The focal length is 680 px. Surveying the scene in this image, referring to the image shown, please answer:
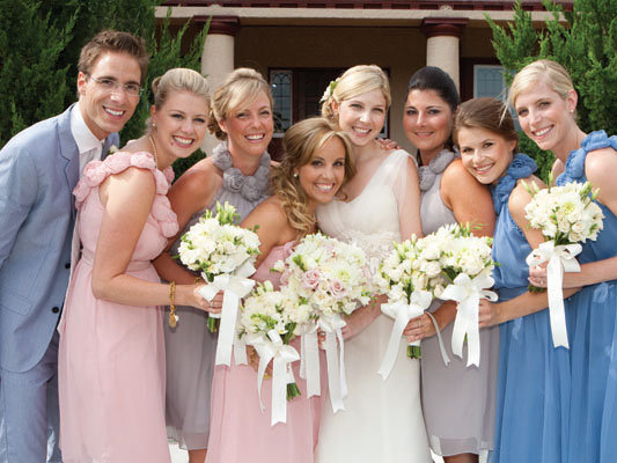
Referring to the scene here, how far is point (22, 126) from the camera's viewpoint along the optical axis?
670 centimetres

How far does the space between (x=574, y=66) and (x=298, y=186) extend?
4.97 meters

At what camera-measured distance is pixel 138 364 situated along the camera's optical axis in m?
3.22

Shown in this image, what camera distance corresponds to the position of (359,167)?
3.78m

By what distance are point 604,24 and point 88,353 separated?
21.5 ft

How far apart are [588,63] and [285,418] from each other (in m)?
5.82

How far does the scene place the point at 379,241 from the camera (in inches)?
140

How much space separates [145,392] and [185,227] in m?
0.94

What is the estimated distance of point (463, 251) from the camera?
3.01 m

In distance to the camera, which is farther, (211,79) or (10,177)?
(211,79)

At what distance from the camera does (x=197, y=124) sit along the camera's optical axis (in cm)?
358

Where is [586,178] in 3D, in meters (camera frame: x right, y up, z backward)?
(1.27, 0.24, -3.07)

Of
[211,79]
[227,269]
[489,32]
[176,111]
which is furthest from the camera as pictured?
[489,32]

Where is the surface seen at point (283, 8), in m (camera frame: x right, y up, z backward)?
(-0.46, 4.00, -12.15)

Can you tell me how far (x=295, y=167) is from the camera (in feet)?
11.8

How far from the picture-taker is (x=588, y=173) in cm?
304

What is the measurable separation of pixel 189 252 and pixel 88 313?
643mm

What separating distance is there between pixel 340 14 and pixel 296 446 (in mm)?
10181

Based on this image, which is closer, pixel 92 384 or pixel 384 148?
pixel 92 384

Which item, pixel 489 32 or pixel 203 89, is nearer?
pixel 203 89

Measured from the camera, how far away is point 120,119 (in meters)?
3.46

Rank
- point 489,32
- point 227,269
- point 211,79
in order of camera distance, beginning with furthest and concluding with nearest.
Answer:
point 489,32
point 211,79
point 227,269

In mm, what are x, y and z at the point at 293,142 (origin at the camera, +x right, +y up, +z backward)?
(-79, 467, -3566)
